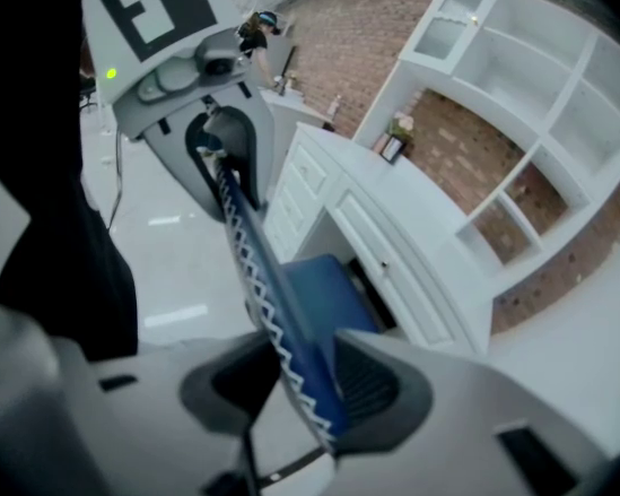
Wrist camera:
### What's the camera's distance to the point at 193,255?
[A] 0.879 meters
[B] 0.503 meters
A

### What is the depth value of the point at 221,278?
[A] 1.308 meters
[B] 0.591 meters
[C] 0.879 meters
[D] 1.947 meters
C

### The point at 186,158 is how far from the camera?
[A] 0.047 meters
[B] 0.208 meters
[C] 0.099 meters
C

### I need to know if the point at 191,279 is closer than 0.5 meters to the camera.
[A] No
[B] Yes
A

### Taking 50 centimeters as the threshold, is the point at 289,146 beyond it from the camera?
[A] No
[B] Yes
B

